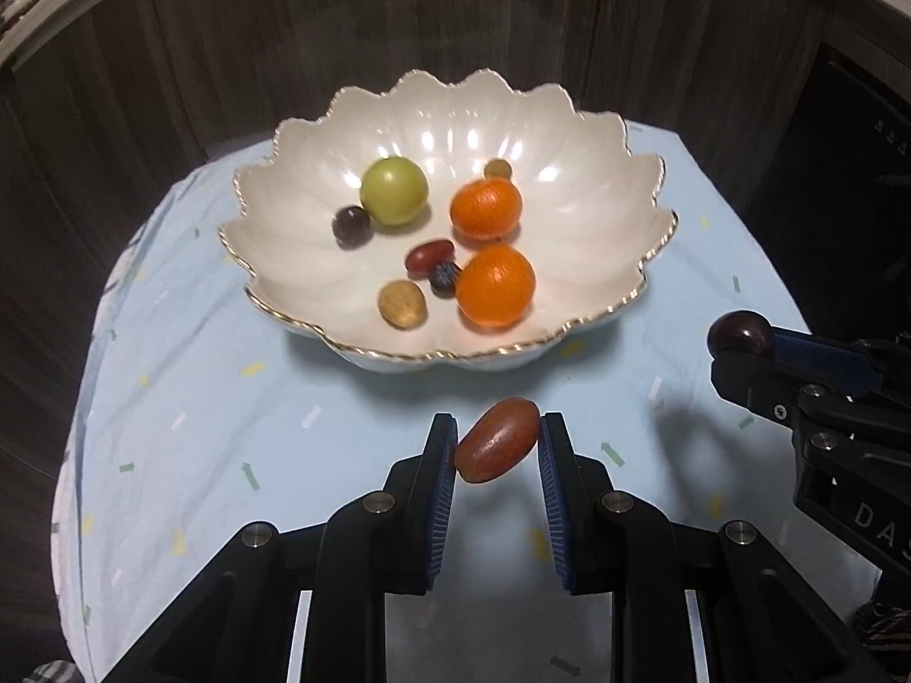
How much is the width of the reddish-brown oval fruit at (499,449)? About 18mm
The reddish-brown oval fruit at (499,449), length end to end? About 31mm
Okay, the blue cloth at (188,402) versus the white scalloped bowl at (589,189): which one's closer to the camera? The blue cloth
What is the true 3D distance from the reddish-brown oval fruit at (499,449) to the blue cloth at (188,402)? About 212mm
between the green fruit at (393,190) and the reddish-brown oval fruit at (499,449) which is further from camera The green fruit
